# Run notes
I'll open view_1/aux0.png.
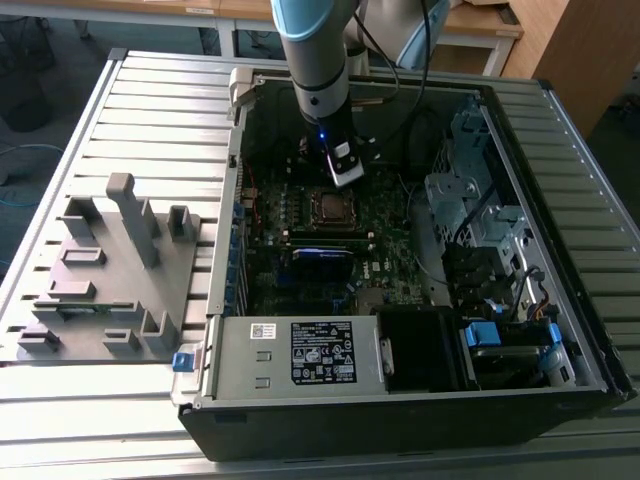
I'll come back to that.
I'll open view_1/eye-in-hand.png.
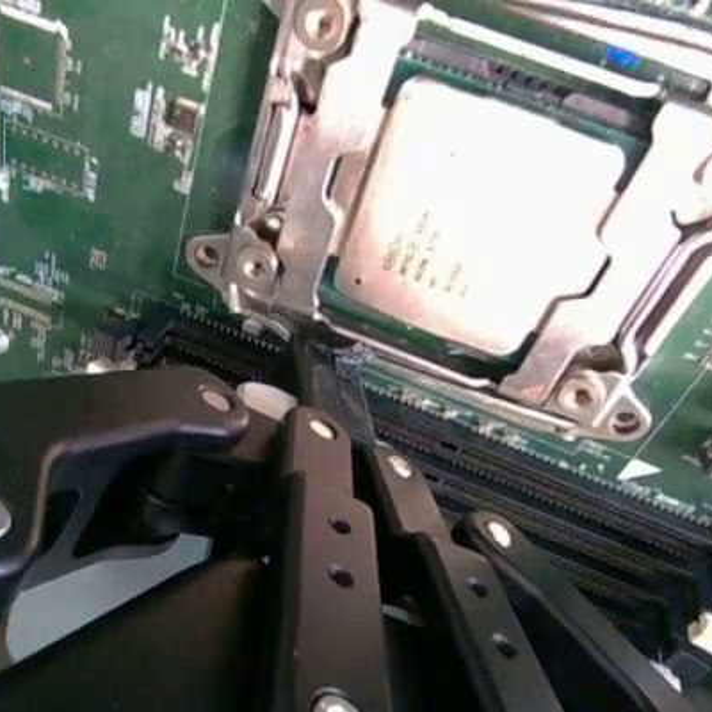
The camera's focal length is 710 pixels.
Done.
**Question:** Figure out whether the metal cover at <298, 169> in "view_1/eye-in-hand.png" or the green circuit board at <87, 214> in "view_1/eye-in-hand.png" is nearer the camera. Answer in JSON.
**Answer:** {"value": "metal cover"}

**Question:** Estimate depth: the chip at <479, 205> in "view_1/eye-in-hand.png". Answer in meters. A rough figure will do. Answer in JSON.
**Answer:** {"value_m": 0.12}

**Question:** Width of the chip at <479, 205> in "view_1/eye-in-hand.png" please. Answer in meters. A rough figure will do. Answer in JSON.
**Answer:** {"value_m": 0.04}

